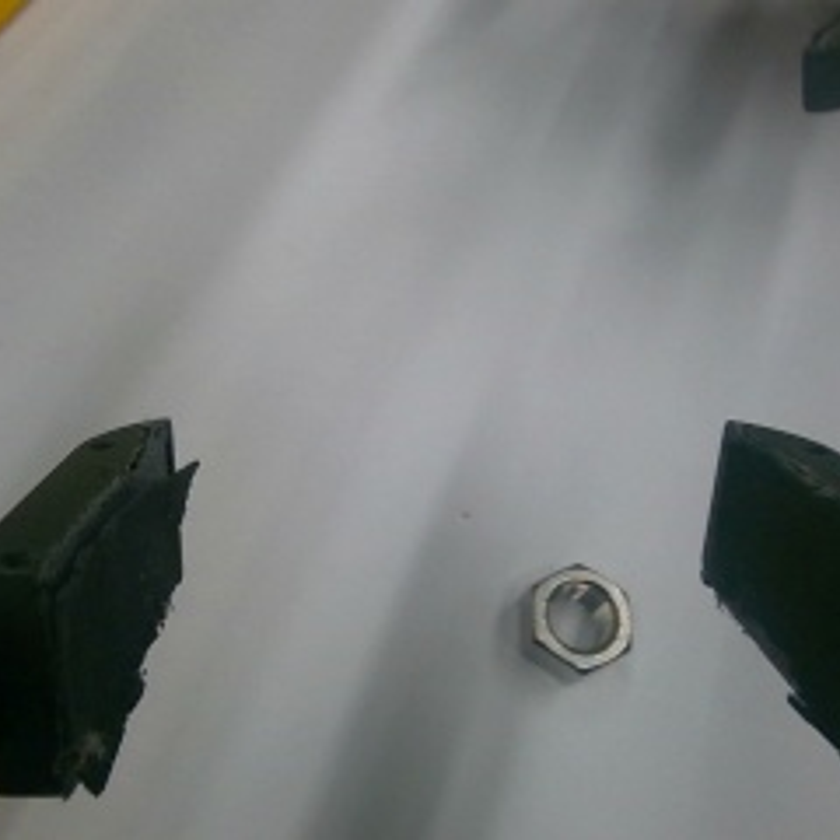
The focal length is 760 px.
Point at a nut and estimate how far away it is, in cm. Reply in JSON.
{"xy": [582, 603], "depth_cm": 16.6}
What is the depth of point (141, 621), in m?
0.085
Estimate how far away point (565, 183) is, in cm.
22.9
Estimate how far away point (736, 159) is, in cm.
23.6
